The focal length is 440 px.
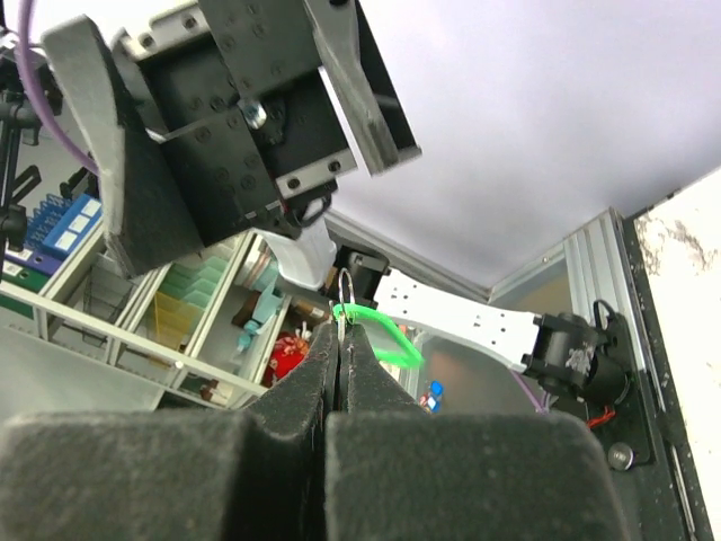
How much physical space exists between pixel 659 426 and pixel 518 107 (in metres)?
0.430

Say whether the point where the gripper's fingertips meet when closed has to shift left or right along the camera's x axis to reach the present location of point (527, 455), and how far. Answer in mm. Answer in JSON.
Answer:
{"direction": "right", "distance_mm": 18}

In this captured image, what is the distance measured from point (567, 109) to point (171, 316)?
1905mm

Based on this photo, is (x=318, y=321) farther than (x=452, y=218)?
Yes

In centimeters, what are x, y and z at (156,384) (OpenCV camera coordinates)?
(-103.3, 55.6, 218.6)

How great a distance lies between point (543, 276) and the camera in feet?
2.575

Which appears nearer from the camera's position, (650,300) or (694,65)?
(694,65)

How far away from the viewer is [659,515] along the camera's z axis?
450 millimetres

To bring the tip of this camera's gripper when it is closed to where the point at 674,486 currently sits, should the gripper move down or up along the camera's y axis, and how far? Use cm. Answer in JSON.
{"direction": "down", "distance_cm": 20.1}

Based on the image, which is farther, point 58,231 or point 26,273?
point 58,231

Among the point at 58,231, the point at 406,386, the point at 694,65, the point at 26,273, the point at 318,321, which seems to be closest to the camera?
the point at 694,65

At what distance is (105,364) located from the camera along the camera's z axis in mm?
2091

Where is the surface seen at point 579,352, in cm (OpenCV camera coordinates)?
(24.4, 8.9, 49.6)

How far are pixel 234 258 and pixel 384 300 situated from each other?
197.0 cm

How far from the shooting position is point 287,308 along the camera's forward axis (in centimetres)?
237.0

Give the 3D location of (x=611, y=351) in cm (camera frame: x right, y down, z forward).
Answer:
(32.8, 10.4, 58.2)

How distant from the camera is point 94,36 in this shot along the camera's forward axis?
169 mm

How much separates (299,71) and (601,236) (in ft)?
2.148

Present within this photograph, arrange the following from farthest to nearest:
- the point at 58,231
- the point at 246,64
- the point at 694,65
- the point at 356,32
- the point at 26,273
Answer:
the point at 58,231 → the point at 26,273 → the point at 694,65 → the point at 246,64 → the point at 356,32

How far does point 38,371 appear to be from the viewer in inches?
83.74

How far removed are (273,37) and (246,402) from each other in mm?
2095

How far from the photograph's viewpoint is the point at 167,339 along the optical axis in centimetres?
201.9

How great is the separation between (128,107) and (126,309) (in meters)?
2.005

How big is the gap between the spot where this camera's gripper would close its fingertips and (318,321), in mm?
2303

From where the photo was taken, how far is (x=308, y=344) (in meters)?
2.190

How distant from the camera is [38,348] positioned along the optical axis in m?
2.144

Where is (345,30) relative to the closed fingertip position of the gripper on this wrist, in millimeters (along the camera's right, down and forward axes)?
(0, -104, 4)
